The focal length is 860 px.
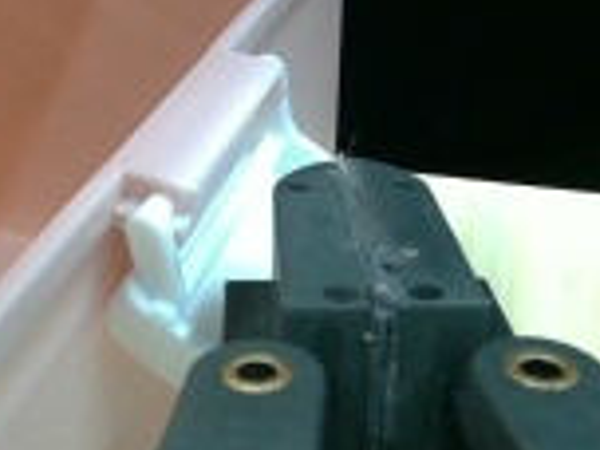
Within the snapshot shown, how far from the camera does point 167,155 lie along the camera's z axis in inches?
3.39

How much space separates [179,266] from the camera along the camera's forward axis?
3.35 inches

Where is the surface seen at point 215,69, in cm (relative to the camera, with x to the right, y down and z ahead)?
(-1.0, -1.9, 10.3)

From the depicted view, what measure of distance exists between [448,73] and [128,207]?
0.963m

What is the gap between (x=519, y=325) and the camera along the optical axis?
0.865 feet

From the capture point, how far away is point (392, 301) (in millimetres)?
80

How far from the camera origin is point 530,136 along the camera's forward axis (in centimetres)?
105.4

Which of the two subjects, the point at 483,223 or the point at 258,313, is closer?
the point at 258,313

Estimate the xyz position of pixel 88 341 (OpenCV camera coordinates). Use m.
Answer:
(-0.022, 0.012, 0.088)

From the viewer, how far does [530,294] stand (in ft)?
0.905

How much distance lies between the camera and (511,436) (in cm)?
6.4

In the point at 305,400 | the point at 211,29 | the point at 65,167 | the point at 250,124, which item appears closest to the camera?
the point at 305,400

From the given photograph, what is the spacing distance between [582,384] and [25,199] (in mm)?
239

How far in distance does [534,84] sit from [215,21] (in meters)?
0.856

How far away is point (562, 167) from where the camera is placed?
107.7 centimetres

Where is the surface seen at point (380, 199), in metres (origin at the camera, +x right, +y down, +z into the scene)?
(0.009, -0.003, 0.100)

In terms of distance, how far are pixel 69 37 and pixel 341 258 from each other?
170 millimetres

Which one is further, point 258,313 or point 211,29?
point 211,29

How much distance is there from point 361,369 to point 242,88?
36 millimetres

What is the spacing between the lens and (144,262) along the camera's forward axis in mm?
85

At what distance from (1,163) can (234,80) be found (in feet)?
0.633

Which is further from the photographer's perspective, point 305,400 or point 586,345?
point 586,345

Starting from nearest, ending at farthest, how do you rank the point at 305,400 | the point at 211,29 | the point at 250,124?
the point at 305,400, the point at 250,124, the point at 211,29
